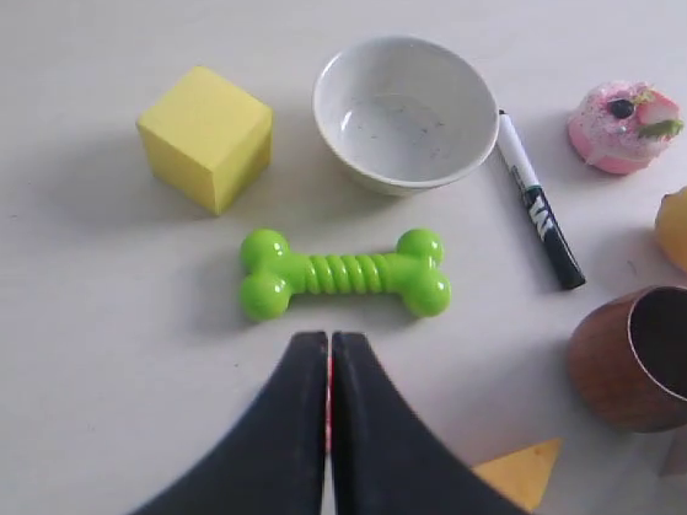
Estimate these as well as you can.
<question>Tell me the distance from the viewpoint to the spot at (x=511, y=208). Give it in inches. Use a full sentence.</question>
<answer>Measured from the camera, the spot at (x=511, y=208) is 17.4 inches away.</answer>
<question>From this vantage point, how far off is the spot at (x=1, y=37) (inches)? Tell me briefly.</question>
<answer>The spot at (x=1, y=37) is at a depth of 17.6 inches.</answer>
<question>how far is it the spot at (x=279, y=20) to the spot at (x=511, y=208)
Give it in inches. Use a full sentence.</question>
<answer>distance from the spot at (x=279, y=20) to the spot at (x=511, y=208) is roughly 9.5 inches</answer>
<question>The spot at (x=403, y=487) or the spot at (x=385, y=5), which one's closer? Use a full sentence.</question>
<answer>From the camera's viewpoint, the closer of the spot at (x=385, y=5) and the spot at (x=403, y=487) is the spot at (x=403, y=487).</answer>
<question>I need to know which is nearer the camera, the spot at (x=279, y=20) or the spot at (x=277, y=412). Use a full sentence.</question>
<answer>Of the spot at (x=279, y=20) and the spot at (x=277, y=412), the camera is closer to the spot at (x=277, y=412).</answer>
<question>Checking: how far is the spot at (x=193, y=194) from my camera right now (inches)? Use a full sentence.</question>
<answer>The z-distance from the camera to the spot at (x=193, y=194) is 15.8 inches.</answer>
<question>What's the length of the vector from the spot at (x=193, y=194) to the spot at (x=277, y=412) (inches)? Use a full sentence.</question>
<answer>The segment joining the spot at (x=193, y=194) and the spot at (x=277, y=412) has a length of 13.1 inches.</answer>
